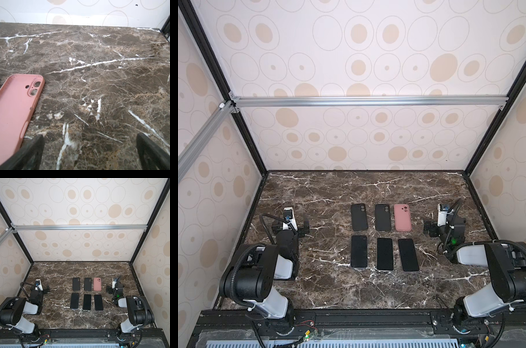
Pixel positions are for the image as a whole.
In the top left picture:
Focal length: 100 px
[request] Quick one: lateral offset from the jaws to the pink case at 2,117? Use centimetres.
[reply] left 14.1
